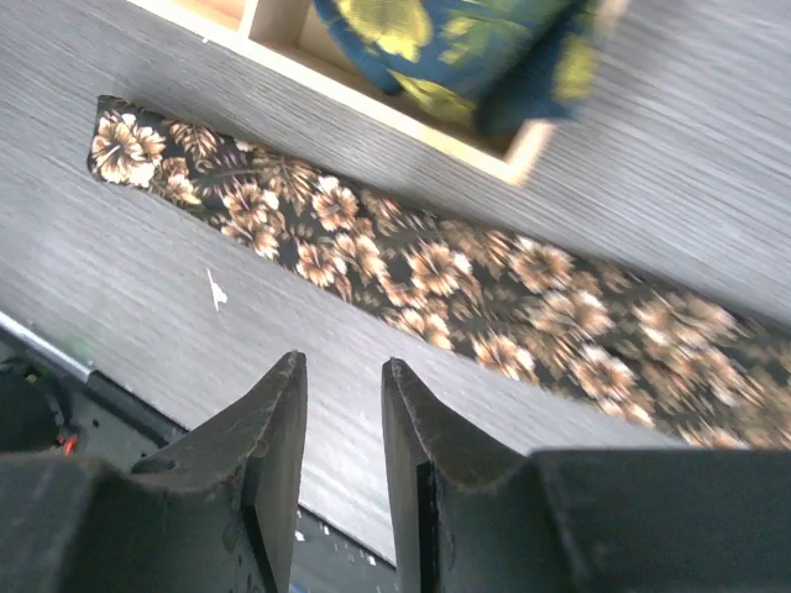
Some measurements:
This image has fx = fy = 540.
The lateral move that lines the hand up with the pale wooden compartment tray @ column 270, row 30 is 2.8 centimeters left.
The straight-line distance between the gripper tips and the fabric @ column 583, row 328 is 13.0 centimeters.
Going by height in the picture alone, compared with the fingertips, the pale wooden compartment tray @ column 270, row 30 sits higher.
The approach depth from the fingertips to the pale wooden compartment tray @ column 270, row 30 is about 12.9 centimeters.
